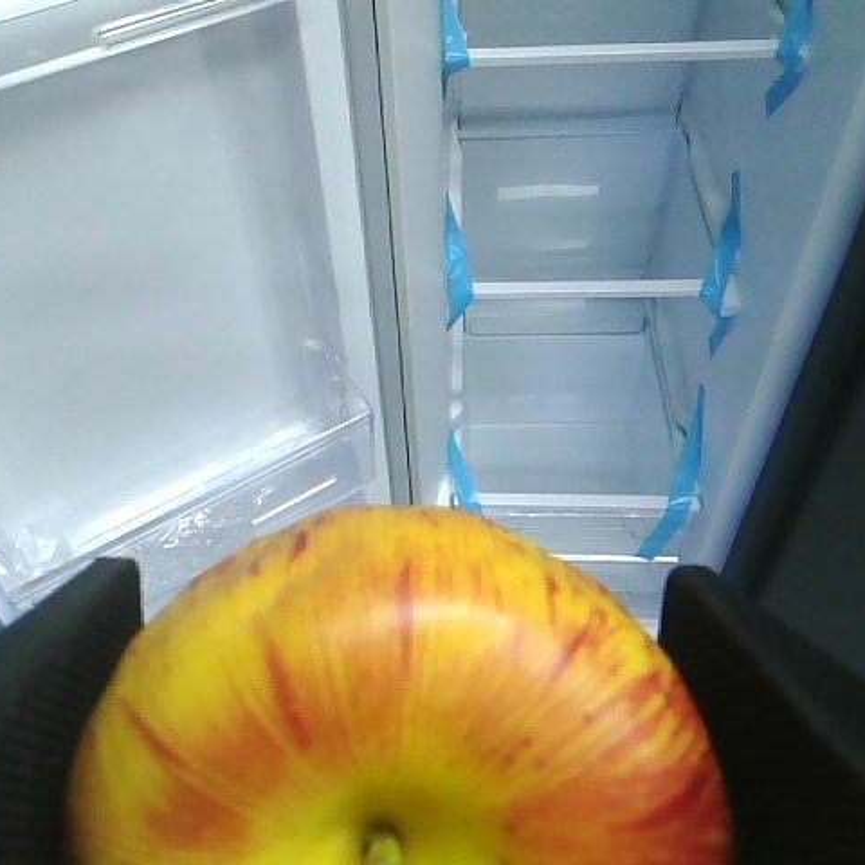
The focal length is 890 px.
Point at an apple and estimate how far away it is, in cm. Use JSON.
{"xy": [400, 705], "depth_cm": 8.6}
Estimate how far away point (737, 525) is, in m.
0.992
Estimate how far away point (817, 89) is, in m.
0.705
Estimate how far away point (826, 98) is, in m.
0.685
